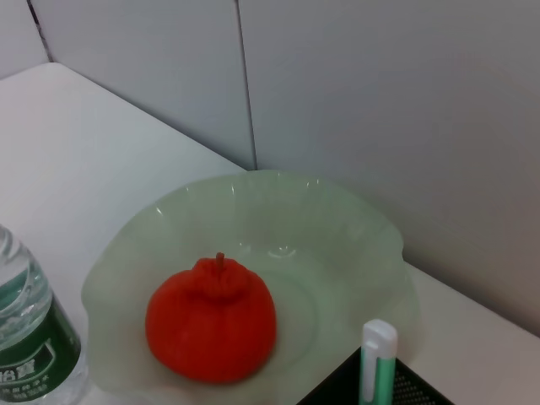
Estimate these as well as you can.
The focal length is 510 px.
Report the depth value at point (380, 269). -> 36.8cm.
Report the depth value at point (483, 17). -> 27.3cm.
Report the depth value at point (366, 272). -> 37.4cm.
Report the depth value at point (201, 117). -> 53.5cm.
